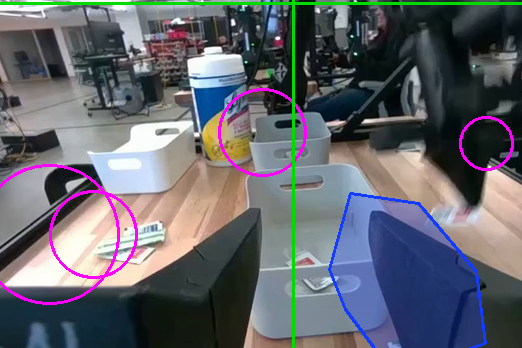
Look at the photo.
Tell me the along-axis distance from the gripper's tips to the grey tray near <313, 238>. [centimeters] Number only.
26.8
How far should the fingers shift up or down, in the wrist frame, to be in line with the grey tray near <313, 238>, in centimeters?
down: 16.9
